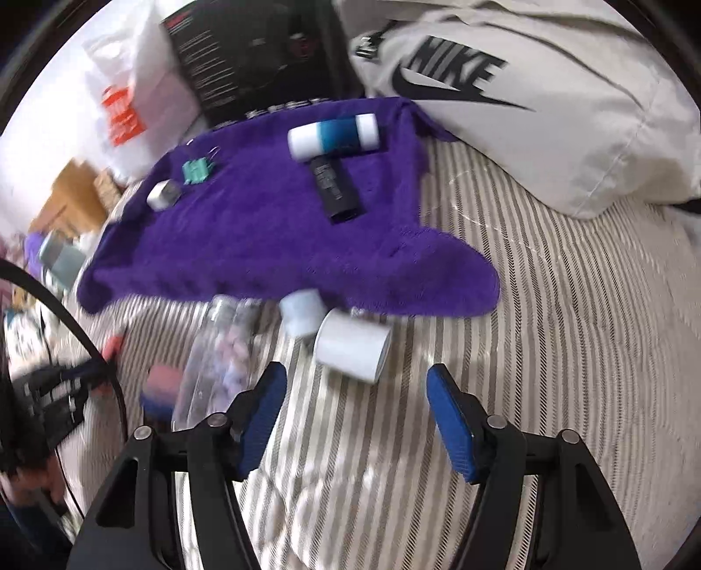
* **the white cylinder at [353, 349] distance from lens (inches):** 4.8
* **lens-to-small white cap at [302, 312] distance (inches):** 5.5
* **camera distance difference point [373, 311] vs point [441, 506] (inches):** 2.0
* **point [282, 237] or point [488, 361] in front:** point [488, 361]
* **depth to point [220, 178] (inches):** 9.9
* **distance from point [393, 524] to the white cylinder at [353, 349] (inches):** 3.8
* **distance camera to point [554, 389] (inches):** 4.5
* **camera range to point [393, 524] (inches):** 3.9
